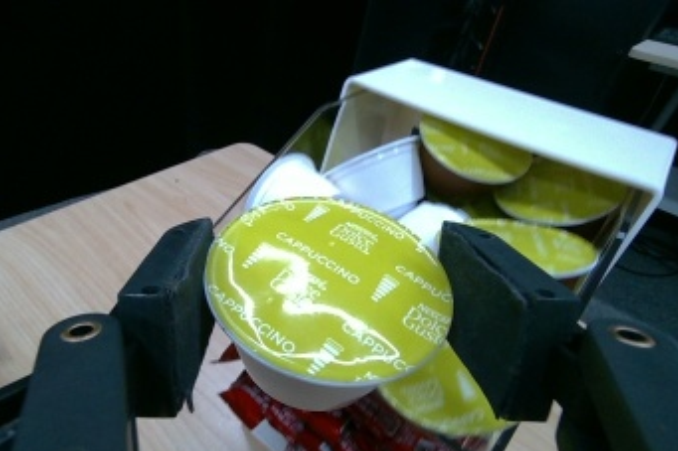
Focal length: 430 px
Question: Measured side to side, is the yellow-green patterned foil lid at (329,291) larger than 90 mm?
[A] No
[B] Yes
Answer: A

